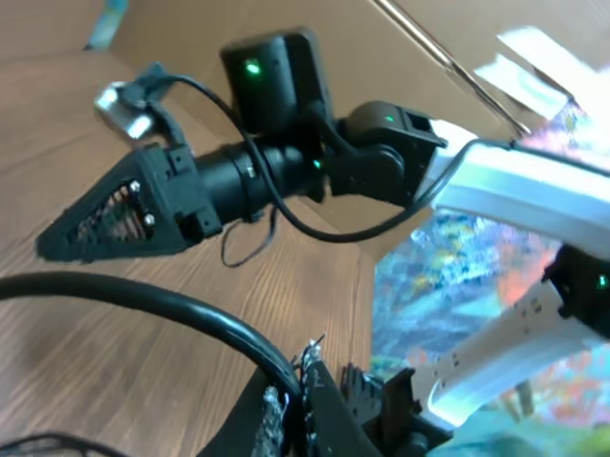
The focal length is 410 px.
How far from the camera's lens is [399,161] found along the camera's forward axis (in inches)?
11.78

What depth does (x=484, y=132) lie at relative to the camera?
0.862 m

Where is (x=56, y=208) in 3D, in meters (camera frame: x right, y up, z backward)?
(-0.331, 0.026, -0.541)

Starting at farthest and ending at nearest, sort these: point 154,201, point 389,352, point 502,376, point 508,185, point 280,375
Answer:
point 389,352 → point 502,376 → point 508,185 → point 154,201 → point 280,375

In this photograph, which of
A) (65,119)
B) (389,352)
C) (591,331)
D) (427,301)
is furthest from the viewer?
(389,352)

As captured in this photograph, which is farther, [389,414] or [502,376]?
[389,414]

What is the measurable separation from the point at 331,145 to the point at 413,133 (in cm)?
6.0

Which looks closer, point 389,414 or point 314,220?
point 389,414

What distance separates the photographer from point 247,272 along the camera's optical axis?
69.9 centimetres

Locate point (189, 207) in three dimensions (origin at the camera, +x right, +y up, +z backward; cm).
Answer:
(-7.2, 1.3, -25.9)

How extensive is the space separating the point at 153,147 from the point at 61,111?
55.5 centimetres

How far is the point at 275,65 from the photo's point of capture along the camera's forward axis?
287 mm

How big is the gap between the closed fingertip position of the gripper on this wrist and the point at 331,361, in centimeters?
61.7

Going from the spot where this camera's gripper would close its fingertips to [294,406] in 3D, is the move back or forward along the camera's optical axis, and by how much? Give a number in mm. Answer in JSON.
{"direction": "back", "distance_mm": 17}

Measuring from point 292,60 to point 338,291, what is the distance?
23.88 inches

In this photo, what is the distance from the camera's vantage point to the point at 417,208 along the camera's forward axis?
0.312m

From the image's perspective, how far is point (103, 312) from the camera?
0.485m

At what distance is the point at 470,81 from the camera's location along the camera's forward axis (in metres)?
0.818

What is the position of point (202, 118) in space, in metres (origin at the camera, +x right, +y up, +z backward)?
(-0.234, 0.252, -0.942)

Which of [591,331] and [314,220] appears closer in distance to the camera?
[591,331]

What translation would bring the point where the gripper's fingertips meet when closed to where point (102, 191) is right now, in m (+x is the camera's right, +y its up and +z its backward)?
(-0.114, 0.055, -0.139)

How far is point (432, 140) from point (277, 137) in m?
0.115

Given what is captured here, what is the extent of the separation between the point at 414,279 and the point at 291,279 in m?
0.444

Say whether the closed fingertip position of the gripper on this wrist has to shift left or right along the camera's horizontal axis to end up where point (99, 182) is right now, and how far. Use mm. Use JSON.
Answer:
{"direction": "left", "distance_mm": 116}

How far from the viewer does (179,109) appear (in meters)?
0.931

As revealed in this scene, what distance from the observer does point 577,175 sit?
0.314 m

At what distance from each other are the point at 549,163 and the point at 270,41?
0.229 metres
